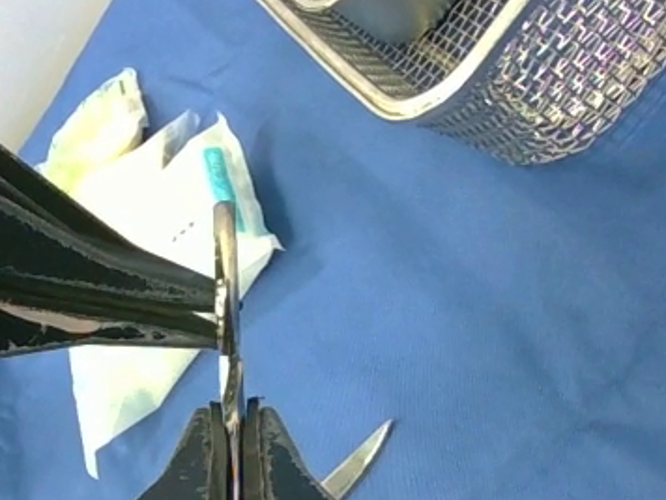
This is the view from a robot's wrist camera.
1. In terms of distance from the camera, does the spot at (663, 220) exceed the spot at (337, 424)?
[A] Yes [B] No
[B]
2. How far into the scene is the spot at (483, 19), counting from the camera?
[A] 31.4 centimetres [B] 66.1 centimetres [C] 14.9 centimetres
[A]
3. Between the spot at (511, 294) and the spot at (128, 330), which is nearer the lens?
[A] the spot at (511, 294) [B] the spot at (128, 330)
[B]
